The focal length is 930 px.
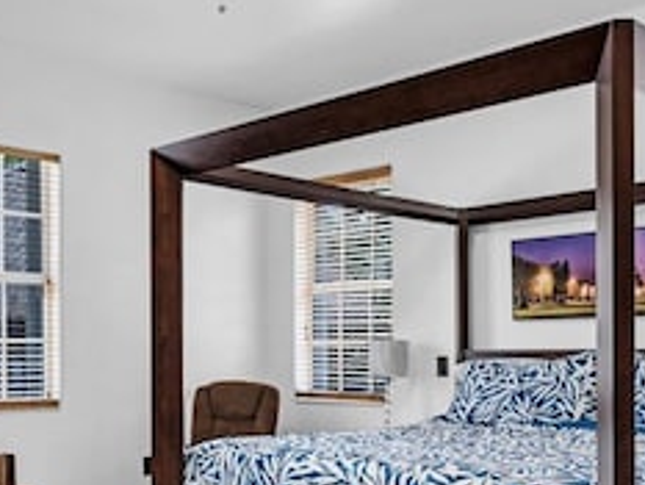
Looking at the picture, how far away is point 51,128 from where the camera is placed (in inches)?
226

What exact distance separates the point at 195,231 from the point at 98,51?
145cm

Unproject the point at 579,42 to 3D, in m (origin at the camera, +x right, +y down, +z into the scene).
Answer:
(0.72, -0.55, 2.73)

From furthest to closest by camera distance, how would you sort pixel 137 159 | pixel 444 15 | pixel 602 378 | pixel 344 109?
pixel 137 159 > pixel 444 15 > pixel 344 109 > pixel 602 378

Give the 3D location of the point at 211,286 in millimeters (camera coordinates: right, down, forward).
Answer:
(-790, 326, 6580)

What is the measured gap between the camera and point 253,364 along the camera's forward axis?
268 inches

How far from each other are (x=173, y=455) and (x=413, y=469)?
125cm

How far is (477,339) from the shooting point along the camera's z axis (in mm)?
5692

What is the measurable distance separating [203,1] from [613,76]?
9.01 ft

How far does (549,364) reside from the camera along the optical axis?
4.87 metres

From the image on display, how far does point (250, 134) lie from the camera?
366 centimetres

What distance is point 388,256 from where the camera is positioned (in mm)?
6332

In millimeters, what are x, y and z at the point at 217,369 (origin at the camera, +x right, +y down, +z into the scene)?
(-751, 913, 6528)

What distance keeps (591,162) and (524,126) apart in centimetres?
53

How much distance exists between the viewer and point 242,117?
6.99 m

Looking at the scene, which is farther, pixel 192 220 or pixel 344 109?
pixel 192 220

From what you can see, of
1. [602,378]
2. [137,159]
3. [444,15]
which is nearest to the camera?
[602,378]

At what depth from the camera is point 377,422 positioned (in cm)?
619

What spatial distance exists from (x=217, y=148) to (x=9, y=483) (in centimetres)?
249

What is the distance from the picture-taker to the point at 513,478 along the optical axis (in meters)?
2.85

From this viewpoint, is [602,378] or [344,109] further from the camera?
[344,109]

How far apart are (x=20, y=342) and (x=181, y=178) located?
2140 mm
